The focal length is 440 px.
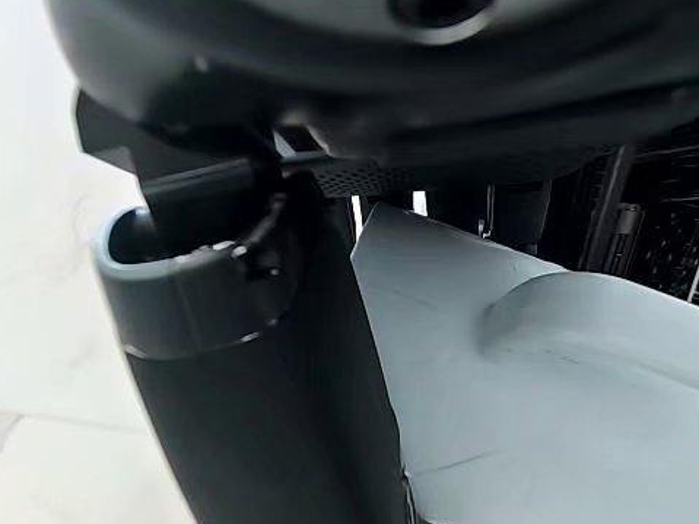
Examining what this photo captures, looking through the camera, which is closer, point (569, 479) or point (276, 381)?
point (276, 381)

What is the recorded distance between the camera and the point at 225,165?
5.8cm

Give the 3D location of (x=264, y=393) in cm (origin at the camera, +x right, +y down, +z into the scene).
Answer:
(-1.2, 1.8, 6.0)

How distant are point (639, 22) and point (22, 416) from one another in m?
1.038

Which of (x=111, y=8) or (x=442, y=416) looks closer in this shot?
(x=111, y=8)

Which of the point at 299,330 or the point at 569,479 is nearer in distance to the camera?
the point at 299,330

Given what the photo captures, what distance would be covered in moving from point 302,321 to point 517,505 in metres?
0.070

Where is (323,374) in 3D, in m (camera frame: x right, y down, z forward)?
(-0.004, 0.016, 0.063)

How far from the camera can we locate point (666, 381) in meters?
0.088

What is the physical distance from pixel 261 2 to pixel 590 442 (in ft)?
0.321

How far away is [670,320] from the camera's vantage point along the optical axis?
0.257ft

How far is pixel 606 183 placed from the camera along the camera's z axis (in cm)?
34.2

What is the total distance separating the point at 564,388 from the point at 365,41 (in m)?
0.078

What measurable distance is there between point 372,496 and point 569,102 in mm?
65

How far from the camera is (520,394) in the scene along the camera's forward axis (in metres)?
0.090

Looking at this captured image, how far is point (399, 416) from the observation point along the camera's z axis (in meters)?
0.093

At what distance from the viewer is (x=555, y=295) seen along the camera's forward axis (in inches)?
3.28

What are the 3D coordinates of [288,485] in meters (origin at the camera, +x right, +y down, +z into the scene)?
(-0.009, 0.033, 0.064)

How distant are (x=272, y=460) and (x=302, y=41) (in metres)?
0.054

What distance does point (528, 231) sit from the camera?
0.126 m

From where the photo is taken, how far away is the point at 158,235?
0.204 feet
